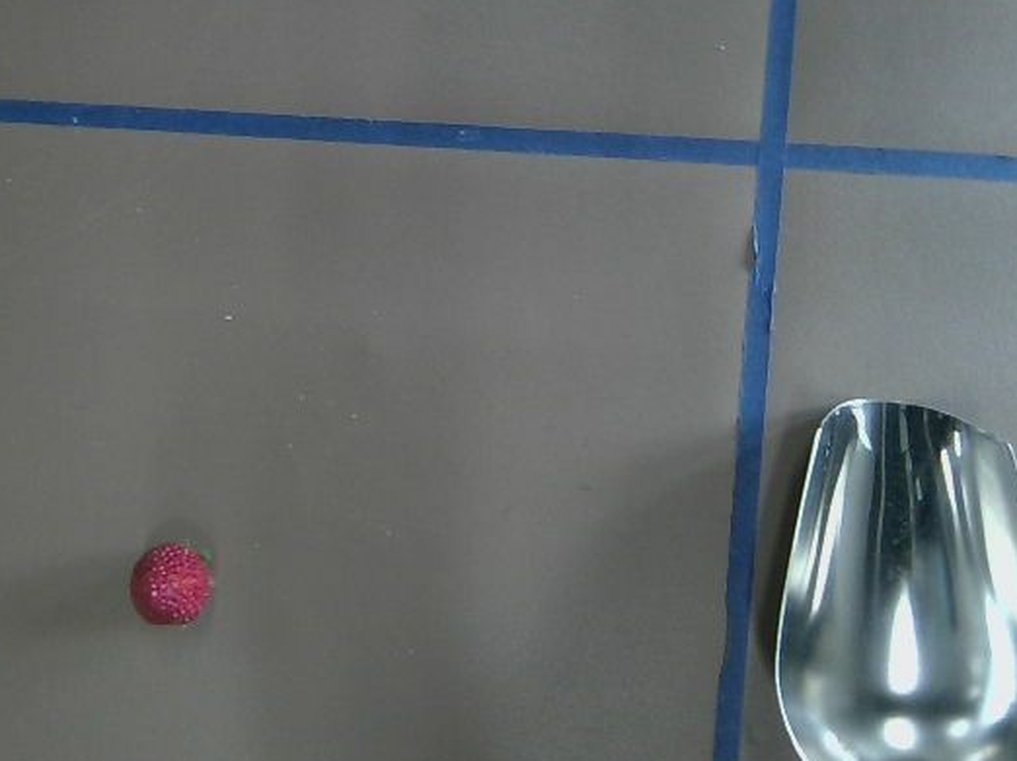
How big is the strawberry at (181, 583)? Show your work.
Physical size ≈ 3.1 cm
Edges: (131, 583), (213, 583)
Apparent size = 213 − 131 = 82 px
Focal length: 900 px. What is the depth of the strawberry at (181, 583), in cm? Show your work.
Distance = focal length × physical size / apparent size = 900 × 3.1 / 82 = 34.0 cm
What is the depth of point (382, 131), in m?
0.37
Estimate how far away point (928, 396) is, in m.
0.35
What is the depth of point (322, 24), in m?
0.37
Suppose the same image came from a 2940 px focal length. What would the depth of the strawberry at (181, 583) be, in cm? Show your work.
Distance = focal length × physical size / apparent size = 2940 × 3.1 / 82 = 111.1 cm
